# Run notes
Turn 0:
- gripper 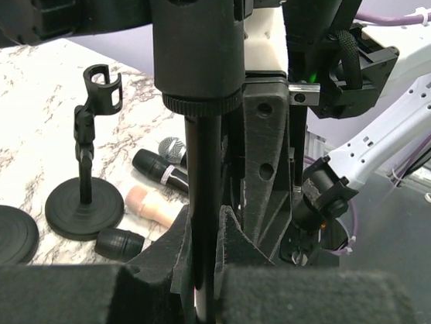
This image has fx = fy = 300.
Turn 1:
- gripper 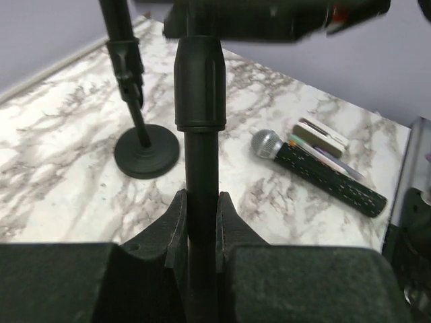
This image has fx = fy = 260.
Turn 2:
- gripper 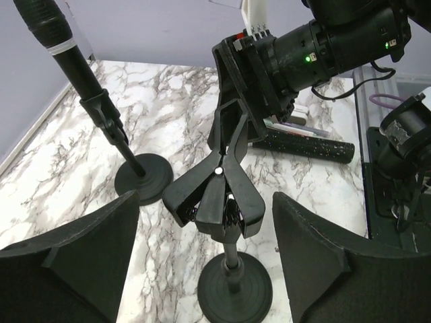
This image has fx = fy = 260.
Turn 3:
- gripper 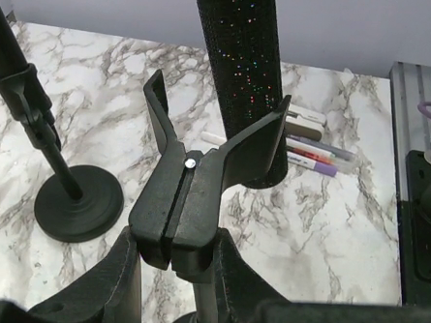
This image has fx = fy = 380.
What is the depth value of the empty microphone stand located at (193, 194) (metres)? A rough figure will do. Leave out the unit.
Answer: 0.13
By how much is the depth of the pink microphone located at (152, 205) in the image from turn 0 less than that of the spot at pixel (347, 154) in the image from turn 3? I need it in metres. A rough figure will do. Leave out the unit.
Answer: 0.08
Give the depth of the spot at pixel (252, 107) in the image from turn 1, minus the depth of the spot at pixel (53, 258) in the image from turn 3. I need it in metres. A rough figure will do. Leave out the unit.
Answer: 0.12
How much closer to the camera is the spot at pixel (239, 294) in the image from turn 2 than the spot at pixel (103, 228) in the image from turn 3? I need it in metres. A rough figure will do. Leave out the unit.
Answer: 0.08
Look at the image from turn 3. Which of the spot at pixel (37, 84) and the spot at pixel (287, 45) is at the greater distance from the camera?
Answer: spot at pixel (287, 45)
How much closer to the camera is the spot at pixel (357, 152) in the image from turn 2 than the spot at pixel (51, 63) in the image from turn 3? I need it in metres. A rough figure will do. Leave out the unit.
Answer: 0.15
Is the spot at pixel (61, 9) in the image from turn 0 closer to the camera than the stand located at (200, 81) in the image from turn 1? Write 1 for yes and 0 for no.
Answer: 1
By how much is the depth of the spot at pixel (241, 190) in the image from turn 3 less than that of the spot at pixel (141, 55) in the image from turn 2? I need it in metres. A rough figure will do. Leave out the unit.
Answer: 0.26
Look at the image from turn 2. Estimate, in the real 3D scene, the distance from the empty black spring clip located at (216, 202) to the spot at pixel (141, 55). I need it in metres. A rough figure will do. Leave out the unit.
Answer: 0.76
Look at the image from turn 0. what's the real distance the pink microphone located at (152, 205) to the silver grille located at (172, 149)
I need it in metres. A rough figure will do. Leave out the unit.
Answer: 0.13
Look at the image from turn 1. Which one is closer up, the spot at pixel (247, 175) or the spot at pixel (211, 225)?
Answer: spot at pixel (211, 225)
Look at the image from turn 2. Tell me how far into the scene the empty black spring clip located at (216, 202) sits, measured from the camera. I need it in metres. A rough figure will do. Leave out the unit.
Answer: 0.13
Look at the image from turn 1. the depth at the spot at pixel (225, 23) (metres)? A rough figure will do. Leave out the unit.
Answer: 0.15
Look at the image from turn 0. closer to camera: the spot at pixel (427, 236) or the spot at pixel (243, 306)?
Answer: spot at pixel (243, 306)
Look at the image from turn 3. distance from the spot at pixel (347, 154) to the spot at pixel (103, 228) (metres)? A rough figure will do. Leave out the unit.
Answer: 0.35
